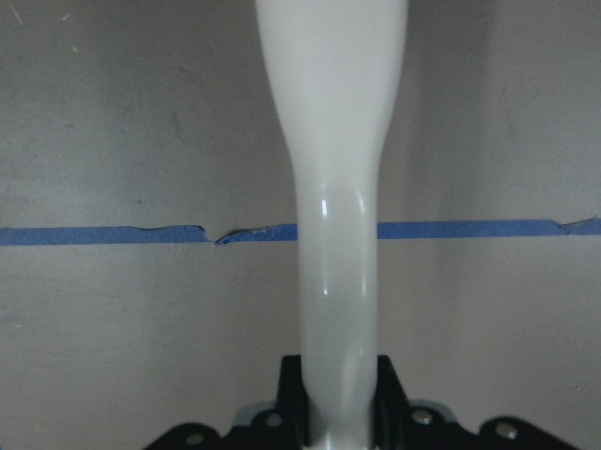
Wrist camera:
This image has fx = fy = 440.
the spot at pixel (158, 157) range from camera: 21.6 cm
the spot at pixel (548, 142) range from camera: 21.9 cm
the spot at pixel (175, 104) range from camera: 20.6 cm
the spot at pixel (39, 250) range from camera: 23.4 cm
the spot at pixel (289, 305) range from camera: 25.3 cm
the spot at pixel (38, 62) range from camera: 19.7 cm
